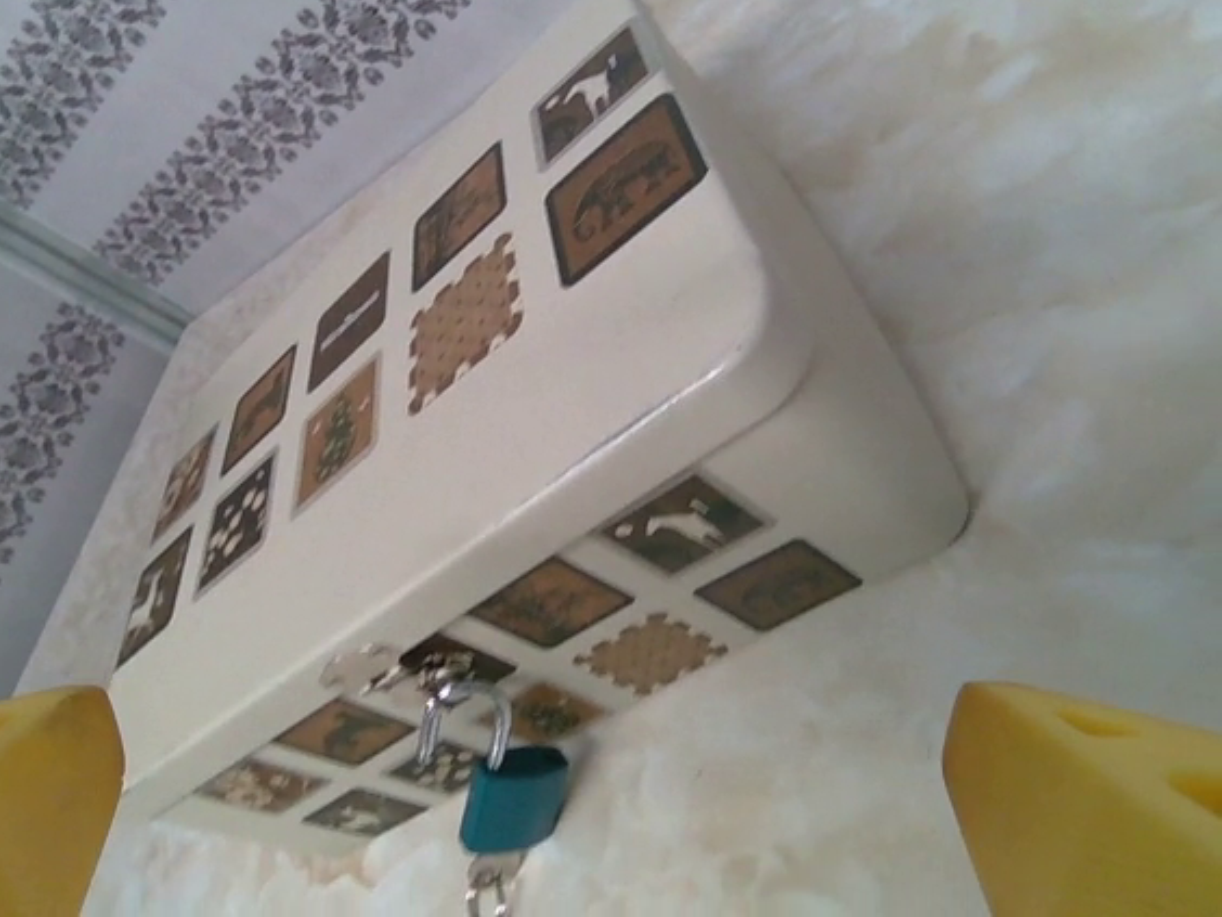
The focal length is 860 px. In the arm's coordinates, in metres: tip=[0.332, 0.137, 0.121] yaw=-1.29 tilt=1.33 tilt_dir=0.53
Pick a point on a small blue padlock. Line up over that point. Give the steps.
Small blue padlock: at (516, 796)
Spot straight below the gripper: (973, 910)
Error right in the picture: about -0.092 m
Error up in the picture: about 0.038 m
Picture right, in the arm's axes = (cos(yaw), sin(yaw)) = (cos(-1.29), sin(-1.29)) = (0.277, -0.961)
Picture up, in the arm's axes = (-sin(yaw), cos(yaw)) = (0.961, 0.277)
Move = error right * picture right + error up * picture up = -0.092 * (0.277, -0.961) + 0.038 * (0.961, 0.277) = (0.011, 0.099) m
New position = tip + move = (0.332, 0.137) + (0.011, 0.099) = (0.343, 0.236) m
Length of the move = sqrt(0.011^2 + 0.099^2) = 0.100 m
Lined up before moving (within 0.02 m)? 0.100 >= 0.02, so no
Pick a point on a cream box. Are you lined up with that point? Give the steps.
Cream box: at (551, 419)
Spot straight below the gripper: (973, 910)
Error right in the picture: about -0.017 m
Error up in the picture: about 0.072 m
Picture right, in the arm's axes = (cos(yaw), sin(yaw)) = (cos(-1.29), sin(-1.29)) = (0.277, -0.961)
Picture up, in the arm's axes = (-sin(yaw), cos(yaw)) = (0.961, 0.277)
Move = error right * picture right + error up * picture up = -0.017 * (0.277, -0.961) + 0.072 * (0.961, 0.277) = (0.064, 0.036) m
New position = tip + move = (0.332, 0.137) + (0.064, 0.036) = (0.396, 0.173) m
Length of the move = sqrt(0.064^2 + 0.036^2) = 0.073 m
Lined up (within 0.02 m)? 0.073 >= 0.02, so no
